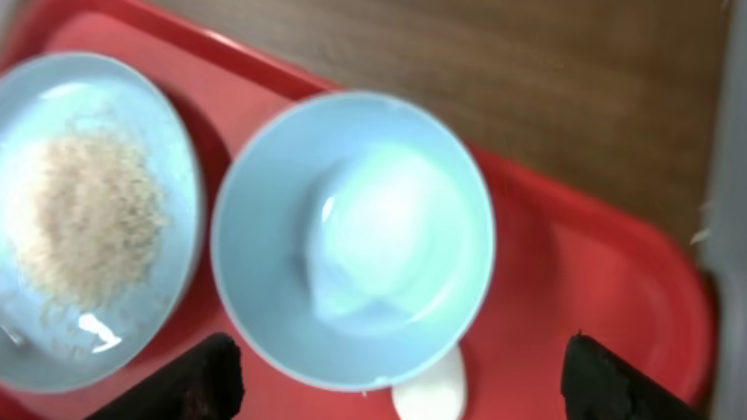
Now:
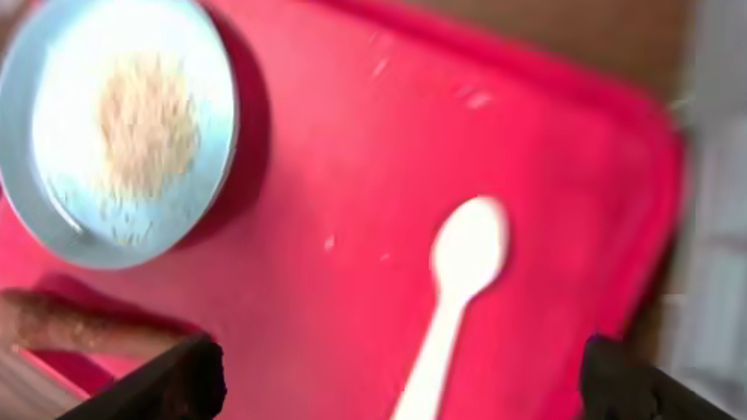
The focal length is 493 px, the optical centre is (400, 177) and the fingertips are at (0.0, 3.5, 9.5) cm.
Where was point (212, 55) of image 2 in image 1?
[178, 151]
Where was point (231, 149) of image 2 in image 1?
[193, 256]
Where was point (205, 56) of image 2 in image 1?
[170, 151]
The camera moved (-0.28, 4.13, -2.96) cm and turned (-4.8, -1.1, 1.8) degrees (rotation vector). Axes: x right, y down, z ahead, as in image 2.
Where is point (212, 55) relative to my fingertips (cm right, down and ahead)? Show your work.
Same point in image 1: (178, 151)
Lens distortion: small
Corrected for the turn = (178, 151) rotated by (4.8, 1.1, -1.8) degrees = (186, 117)
Disparity in y = 117 - 55 = 62 px
Pixels from centre = 117 - 177 = -60 px
Depth = (focal length × move down - pixels from centre × move ahead) / disparity = (493 × 4.13 - (-60) × (-2.96)) / 62 = (2036.09 - 177.6) / 62 = 1858.49 / 62 = 30.0 cm
Right of the camera = (x - centre x) × depth / focal length = (212 - 400) × 30.0 / 493 = -11.4 cm
Down from the camera = (y - centre y) × depth / focal length = (55 - 177) × 30.0 / 493 = -7.4 cm
From the fingertips = (right, down, depth) - fingertips = (-11.4, -7.4, 30.0) - (0.0, 3.5, 9.5) = (-11.4, -10.9, 20.5) cm
Between the fingers? no
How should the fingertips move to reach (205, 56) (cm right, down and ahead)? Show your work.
Same point in image 1: (170, 151)
Lens distortion: small
Corrected for the turn = (170, 151) rotated by (4.8, 1.1, -1.8) degrees = (178, 117)
Disparity in y = 117 - 56 = 61 px
Pixels from centre = 117 - 177 = -60 px
Depth = (focal length × move down - pixels from centre × move ahead) / disparity = (493 × 4.13 - (-60) × (-2.96)) / 61 = (2036.09 - 177.6) / 61 = 1858.49 / 61 = 30.5 cm
Right of the camera = (x - centre x) × depth / focal length = (205 - 400) × 30.5 / 493 = -12.1 cm
Down from the camera = (y - centre y) × depth / focal length = (56 - 177) × 30.5 / 493 = -7.5 cm
From the fingertips = (right, down, depth) - fingertips = (-12.1, -7.5, 30.5) - (0.0, 3.5, 9.5) = (-12.1, -11.0, 21.0) cm
Between the fingers? no
